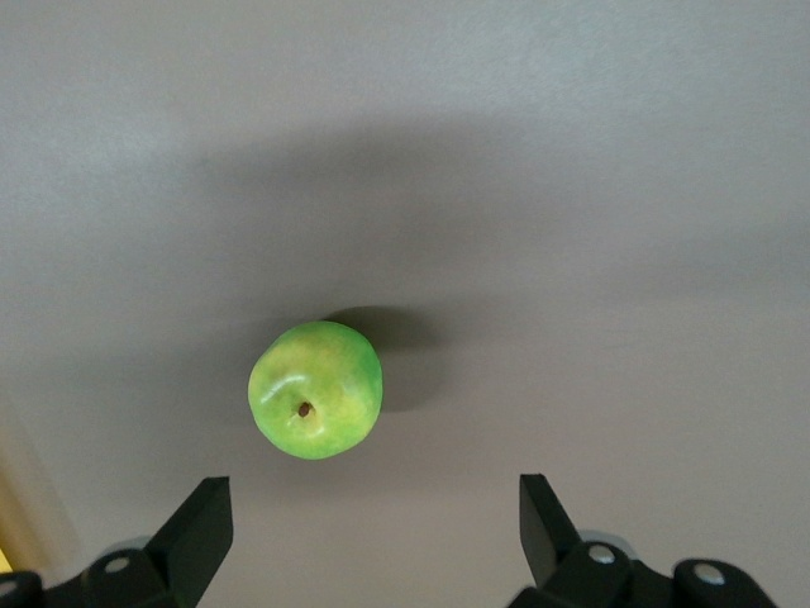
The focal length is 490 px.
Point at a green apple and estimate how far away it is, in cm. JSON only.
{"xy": [317, 383], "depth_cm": 27.7}
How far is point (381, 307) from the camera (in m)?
0.325
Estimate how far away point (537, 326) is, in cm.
32.0
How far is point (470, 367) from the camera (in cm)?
33.6
